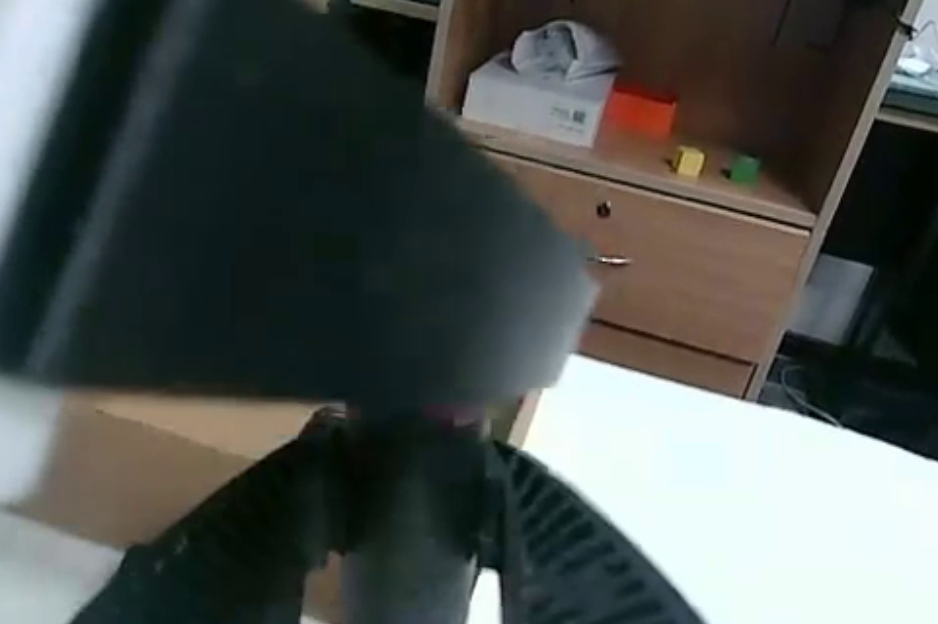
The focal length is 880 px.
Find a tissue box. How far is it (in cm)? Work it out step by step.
Location: (548, 92)
Edges: (469, 82), (603, 111)
Span in the image = sqrt((603 - 469)^2 + (111 - 82)^2) = 137 px
Real span ≈ 20.9 cm
Distance = focal length * real span / span in the image = 880 * 20.9 / 137 = 134.2 cm
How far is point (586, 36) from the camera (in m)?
1.417
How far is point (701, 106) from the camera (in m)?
1.485
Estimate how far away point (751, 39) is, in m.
1.416
